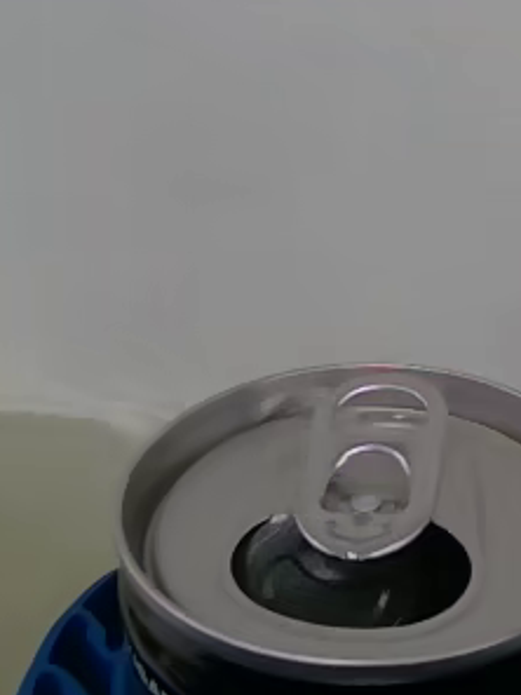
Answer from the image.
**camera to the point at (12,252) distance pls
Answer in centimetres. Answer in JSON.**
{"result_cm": 35.5}

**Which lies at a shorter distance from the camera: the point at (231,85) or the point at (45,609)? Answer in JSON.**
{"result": "point at (231,85)"}

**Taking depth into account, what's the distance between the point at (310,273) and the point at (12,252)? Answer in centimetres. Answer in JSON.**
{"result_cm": 12.4}

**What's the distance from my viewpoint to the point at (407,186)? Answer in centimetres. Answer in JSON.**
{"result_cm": 26.4}

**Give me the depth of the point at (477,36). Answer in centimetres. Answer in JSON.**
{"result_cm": 23.6}

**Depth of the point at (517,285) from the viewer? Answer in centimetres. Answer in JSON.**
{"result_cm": 26.3}

